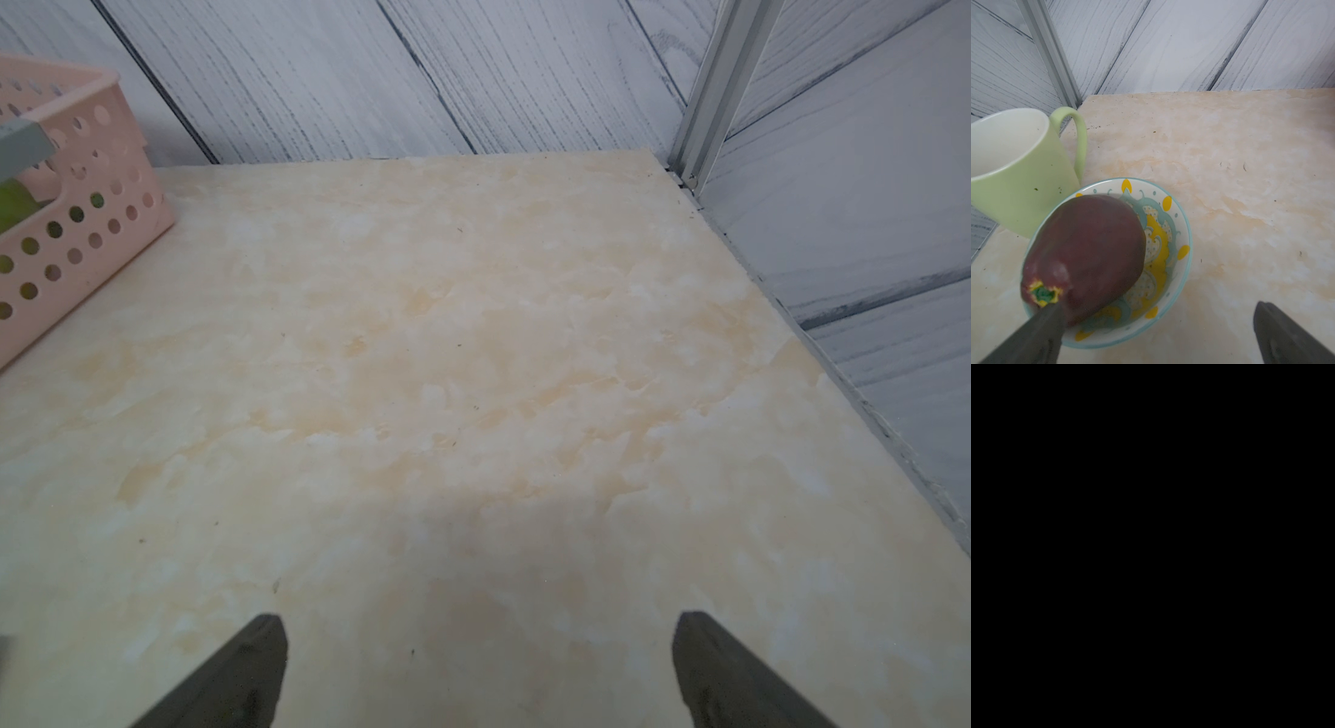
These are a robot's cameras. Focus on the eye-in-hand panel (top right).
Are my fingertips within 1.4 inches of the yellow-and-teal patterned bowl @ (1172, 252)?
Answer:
nope
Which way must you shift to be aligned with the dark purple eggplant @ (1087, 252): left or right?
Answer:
left
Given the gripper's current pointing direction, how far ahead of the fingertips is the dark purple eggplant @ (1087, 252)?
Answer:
2.0 centimetres
